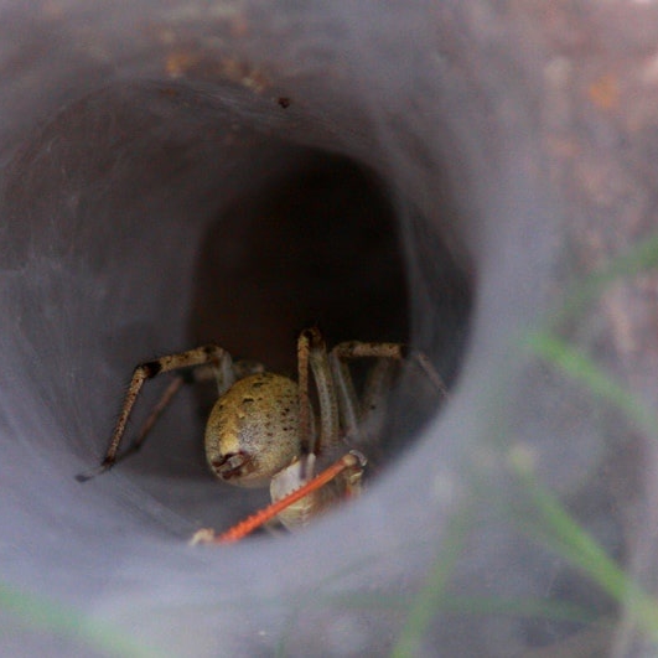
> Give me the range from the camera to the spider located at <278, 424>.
approximately 11.6 cm
